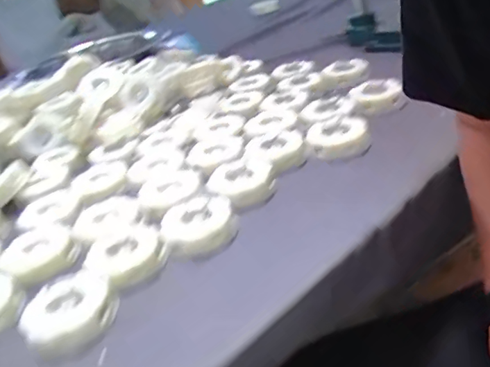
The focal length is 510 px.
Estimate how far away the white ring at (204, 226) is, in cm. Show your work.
Edges: (160, 226), (238, 226)
Real size ≈ 6.6 cm
Size in pixels = 238 - 160 = 78 px
Distance = focal length * real size / size in pixels = 510 * 6.6 / 78 = 43.2 cm
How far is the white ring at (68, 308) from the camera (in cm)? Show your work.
Edges: (24, 340), (112, 288)
Real size ≈ 7.3 cm
Size in pixels = sqrt((112 - 24)^2 + (340 - 288)^2) = 102 px
Distance = focal length * real size / size in pixels = 510 * 7.3 / 102 = 36.5 cm
